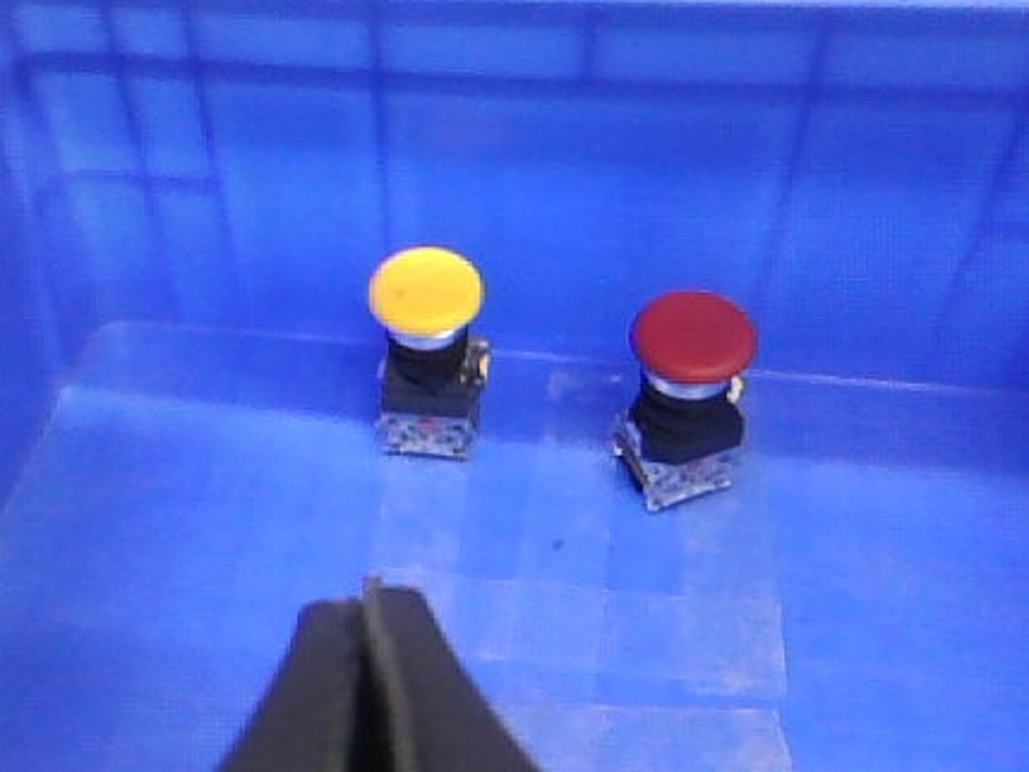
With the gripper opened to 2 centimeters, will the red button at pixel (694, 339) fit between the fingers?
no
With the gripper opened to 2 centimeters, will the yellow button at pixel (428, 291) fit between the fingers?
no
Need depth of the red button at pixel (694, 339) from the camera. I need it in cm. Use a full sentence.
The red button at pixel (694, 339) sits 36.2 centimeters from the camera.
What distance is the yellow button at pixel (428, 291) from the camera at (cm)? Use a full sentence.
The z-distance from the camera to the yellow button at pixel (428, 291) is 38.3 centimeters.
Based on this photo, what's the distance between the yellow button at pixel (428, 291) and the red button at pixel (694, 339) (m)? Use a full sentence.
The real-world distance between the yellow button at pixel (428, 291) and the red button at pixel (694, 339) is approximately 0.085 meters.
